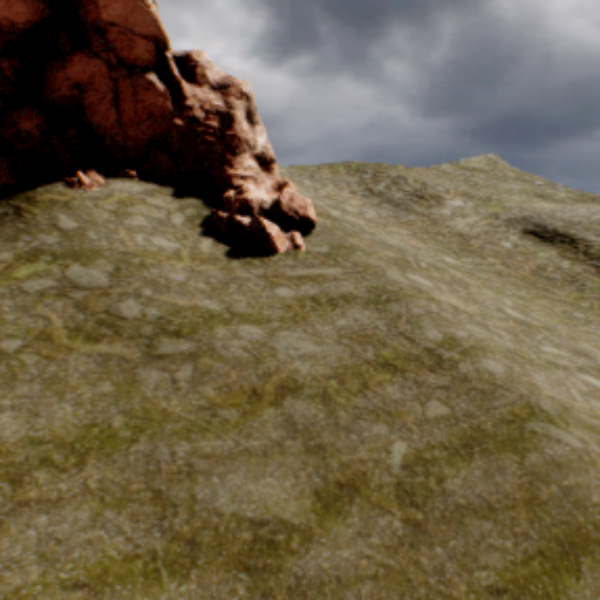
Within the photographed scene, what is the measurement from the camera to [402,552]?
1181 cm

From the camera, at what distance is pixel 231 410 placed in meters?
14.7

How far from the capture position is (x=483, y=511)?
41.3 feet

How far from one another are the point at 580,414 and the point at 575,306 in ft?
55.1

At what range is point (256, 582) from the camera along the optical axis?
37.0 feet

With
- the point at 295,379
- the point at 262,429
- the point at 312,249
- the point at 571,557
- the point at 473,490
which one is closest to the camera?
the point at 571,557

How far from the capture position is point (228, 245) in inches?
841

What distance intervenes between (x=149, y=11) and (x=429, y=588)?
65.3 feet

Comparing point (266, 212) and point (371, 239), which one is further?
point (371, 239)

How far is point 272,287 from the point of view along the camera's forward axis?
19318 millimetres

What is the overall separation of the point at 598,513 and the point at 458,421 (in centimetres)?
356

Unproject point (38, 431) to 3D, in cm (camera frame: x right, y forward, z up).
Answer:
(-470, 1363, -245)

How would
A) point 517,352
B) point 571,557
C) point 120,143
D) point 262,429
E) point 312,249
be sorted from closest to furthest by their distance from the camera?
point 571,557 < point 262,429 < point 517,352 < point 312,249 < point 120,143

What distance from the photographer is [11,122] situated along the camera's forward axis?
74.6 feet

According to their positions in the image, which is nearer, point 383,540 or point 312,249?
point 383,540

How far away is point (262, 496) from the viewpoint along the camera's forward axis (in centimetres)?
1282

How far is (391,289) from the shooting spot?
19931mm

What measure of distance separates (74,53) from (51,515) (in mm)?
16279

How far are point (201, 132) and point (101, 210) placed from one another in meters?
5.38

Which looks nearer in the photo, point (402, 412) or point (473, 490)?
point (473, 490)

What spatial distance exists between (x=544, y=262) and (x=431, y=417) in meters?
24.3

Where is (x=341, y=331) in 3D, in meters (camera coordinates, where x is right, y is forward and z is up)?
(1.22, 17.75, -0.83)

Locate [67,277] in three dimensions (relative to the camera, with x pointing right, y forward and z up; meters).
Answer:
(-5.57, 18.00, 0.59)
